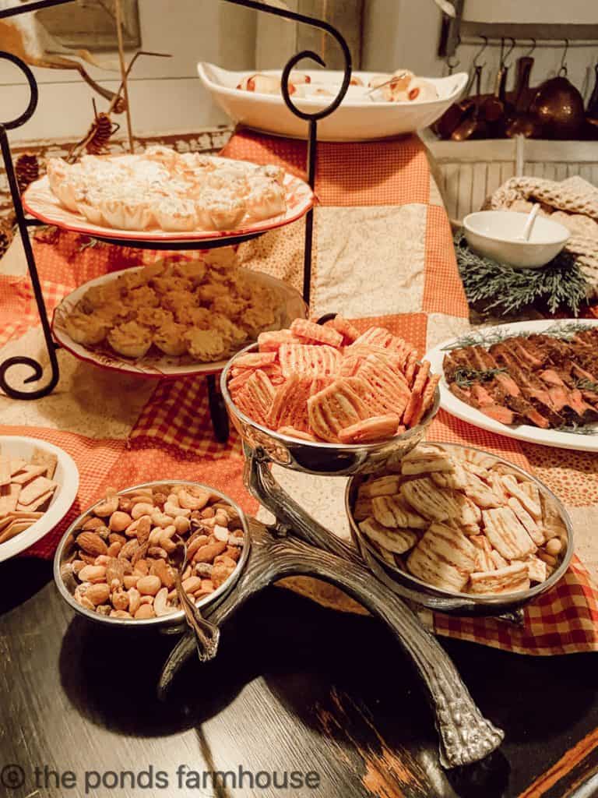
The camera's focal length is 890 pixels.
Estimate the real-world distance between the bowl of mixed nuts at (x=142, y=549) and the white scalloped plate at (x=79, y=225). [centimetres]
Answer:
Roughly 31.6 centimetres in a straight line.
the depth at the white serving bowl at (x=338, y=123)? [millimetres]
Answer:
Close to 1123 millimetres.
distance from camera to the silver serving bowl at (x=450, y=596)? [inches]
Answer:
It's about 24.2 inches away.
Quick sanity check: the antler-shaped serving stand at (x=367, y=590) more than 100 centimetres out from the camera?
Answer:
No
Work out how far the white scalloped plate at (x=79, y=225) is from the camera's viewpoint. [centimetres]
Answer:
The camera is 80.6 centimetres from the white scalloped plate at (x=79, y=225).
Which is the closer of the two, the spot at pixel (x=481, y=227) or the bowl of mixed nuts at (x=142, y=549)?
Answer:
The bowl of mixed nuts at (x=142, y=549), by the look of it.
